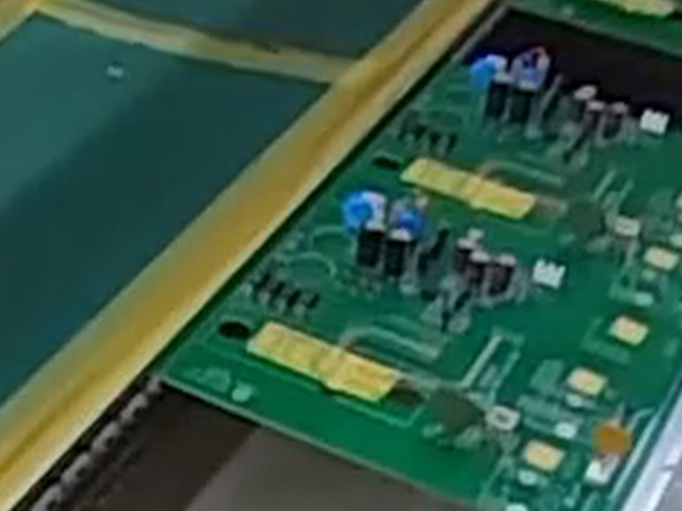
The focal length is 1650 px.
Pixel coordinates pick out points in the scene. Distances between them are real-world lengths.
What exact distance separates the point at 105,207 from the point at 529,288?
8.21 inches

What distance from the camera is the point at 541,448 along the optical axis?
1.857 ft

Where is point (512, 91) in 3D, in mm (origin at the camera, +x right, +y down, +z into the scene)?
(73, -71, 747)

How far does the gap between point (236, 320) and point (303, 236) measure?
0.06m

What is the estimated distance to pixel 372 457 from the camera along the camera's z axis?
0.56m

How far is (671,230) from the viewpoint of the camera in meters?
0.69

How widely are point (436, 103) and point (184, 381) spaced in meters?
0.23

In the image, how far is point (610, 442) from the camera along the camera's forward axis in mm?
573

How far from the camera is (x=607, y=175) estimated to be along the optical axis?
71.7cm

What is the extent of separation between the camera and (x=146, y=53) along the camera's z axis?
2.435 feet

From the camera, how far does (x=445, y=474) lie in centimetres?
55.6

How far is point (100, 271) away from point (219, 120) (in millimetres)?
89

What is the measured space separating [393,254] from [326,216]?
0.04 metres

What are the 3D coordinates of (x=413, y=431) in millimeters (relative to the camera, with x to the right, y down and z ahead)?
(24, 59, 565)

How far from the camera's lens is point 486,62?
0.75 meters

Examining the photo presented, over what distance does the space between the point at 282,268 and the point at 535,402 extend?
0.363 ft

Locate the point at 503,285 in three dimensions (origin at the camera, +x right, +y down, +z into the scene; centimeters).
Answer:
(6.0, 1.2, 63.9)

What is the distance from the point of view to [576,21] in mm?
840
